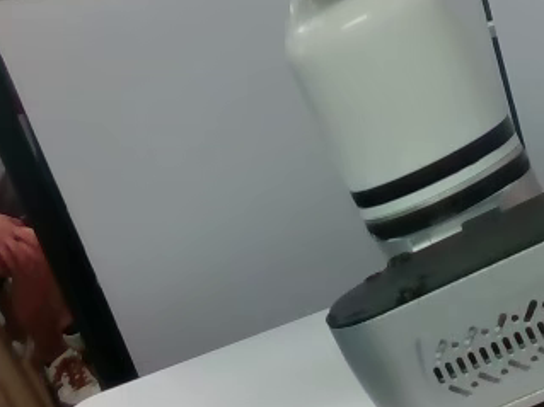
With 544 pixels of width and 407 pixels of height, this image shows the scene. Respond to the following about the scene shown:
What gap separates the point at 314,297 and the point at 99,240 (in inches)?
7.43

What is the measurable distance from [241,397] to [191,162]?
0.749 ft

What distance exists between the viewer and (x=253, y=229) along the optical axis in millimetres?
877

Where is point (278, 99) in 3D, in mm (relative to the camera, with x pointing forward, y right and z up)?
(836, 5, 84)

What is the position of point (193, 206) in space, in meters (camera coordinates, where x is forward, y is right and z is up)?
(0.872, -0.065, -0.003)

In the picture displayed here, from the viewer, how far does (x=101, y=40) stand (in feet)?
2.700

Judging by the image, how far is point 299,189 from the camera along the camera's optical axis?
2.831 ft

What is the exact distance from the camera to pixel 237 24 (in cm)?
81.4

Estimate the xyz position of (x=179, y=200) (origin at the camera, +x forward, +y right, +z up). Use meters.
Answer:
(0.870, -0.077, 0.003)

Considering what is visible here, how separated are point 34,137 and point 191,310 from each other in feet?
0.648

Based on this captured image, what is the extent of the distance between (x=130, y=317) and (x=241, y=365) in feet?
0.623

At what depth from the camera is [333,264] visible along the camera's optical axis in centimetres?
88.6

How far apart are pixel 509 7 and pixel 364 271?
25.2 centimetres

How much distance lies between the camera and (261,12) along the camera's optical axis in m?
0.811

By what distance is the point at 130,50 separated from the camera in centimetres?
82.5

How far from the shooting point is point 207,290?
2.950 feet

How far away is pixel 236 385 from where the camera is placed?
726mm
